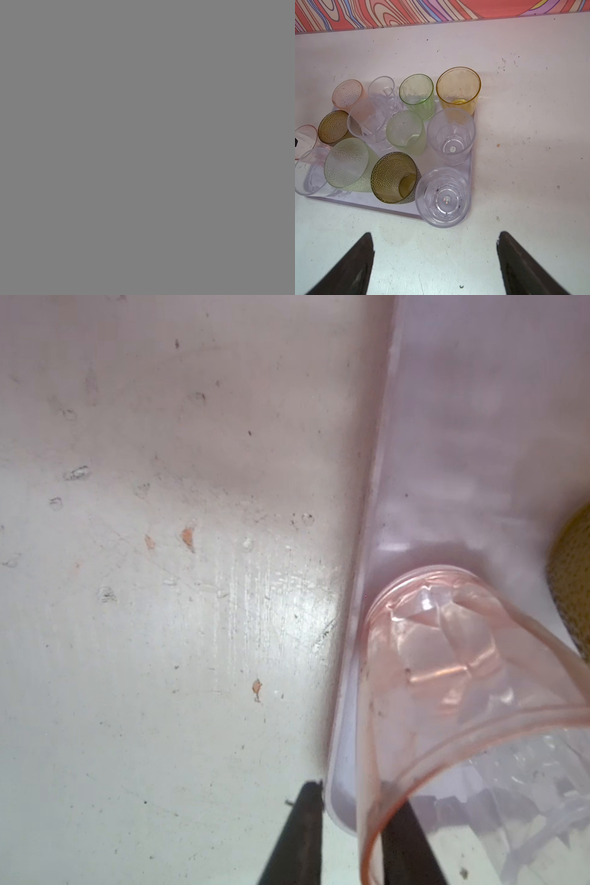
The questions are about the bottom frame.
Measure the straight-line distance from pixel (214, 874) to pixel (285, 421).
Options: 21 cm | 31 cm
21 cm

depth from camera for pixel (216, 584)
Options: 14 cm | 24 cm | 41 cm | 8 cm
14 cm

How far from the camera would you say pixel (285, 421) is?
Options: 12 cm | 23 cm
12 cm

7 cm — is pixel (333, 515) closer than that to the camera?
Options: No | Yes
No

Estimate the distance between the camera and pixel (41, 322).
Options: 11 cm | 7 cm
11 cm

Based on this photo, what's the distance between pixel (41, 322) and pixel (333, 515)?
Options: 6 cm | 9 cm
9 cm

Pixel (113, 318) or pixel (214, 874), which one's closer?
Options: pixel (214, 874) | pixel (113, 318)
pixel (113, 318)

